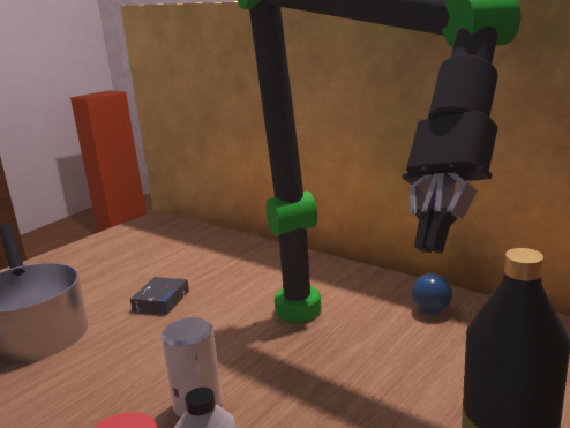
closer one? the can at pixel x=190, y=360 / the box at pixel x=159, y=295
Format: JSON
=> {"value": "can"}
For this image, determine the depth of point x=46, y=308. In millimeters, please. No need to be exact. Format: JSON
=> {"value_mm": 948}
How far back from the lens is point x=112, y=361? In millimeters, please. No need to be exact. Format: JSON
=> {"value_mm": 943}
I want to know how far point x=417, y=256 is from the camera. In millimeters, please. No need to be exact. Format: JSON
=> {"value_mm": 1113}
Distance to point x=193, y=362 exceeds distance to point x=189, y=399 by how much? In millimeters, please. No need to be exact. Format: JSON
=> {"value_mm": 142}
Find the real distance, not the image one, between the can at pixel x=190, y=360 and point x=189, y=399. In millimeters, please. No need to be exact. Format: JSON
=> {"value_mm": 142}
